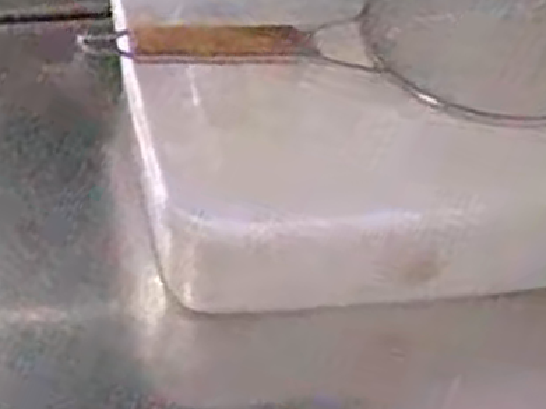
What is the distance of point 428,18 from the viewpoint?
0.789 meters

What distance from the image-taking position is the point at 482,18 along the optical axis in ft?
2.577

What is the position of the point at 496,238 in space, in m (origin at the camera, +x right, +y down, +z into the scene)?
(0.136, 0.021, 0.669)

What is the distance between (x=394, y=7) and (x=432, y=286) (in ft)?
0.748

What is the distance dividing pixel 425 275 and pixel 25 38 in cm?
36.9

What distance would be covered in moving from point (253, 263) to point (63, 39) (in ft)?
0.977

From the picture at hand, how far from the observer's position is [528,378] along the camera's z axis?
2.418 feet

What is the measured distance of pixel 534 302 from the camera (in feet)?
2.328

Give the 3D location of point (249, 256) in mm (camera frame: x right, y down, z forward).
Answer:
(-14, 30, 608)

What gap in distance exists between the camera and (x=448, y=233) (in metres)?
0.643

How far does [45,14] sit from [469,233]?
38.8cm

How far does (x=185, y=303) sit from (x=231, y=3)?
0.885 feet

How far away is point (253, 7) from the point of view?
80.7 centimetres

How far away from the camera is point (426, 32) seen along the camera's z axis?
79.7 centimetres

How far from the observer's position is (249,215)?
60.1 cm

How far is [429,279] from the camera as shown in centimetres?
65.9

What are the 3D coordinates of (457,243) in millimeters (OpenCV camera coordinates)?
(110, 24, 653)

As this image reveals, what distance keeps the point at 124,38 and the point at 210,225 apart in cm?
15.3
